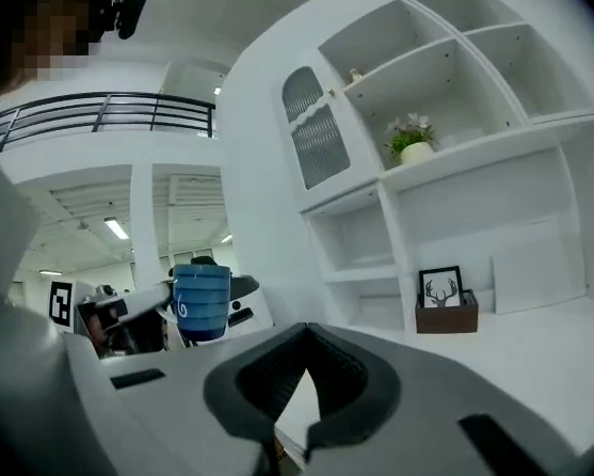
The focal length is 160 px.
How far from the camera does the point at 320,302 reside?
34.76 inches

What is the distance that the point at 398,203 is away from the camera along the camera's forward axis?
525 millimetres

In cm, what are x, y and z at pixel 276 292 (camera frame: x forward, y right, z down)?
(118.8, -15.8, 41.8)

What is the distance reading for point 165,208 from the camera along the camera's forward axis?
8.552ft

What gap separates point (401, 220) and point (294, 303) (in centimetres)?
84.2

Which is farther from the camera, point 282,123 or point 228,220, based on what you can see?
point 228,220

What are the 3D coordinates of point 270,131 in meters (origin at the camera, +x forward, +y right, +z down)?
(1.085, -0.206, -0.788)

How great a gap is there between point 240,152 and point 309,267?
1.269m

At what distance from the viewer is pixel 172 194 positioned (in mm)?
2248

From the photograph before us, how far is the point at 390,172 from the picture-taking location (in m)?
0.355

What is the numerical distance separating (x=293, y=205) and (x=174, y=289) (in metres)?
0.854

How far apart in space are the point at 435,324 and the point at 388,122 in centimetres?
74.2

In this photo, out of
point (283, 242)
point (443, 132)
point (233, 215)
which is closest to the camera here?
point (443, 132)

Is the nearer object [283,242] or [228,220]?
[283,242]

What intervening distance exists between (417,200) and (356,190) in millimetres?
289

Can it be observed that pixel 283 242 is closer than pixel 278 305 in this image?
Yes

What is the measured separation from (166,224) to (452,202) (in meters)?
4.635

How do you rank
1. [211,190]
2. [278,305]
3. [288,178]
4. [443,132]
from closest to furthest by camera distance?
[443,132]
[288,178]
[278,305]
[211,190]

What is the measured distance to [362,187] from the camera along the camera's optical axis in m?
0.417

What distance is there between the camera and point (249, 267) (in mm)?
1469

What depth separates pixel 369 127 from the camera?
1.626 feet

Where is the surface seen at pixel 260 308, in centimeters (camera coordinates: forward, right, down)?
(98.3, -24.0, 45.8)

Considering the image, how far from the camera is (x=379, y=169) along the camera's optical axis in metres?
0.394
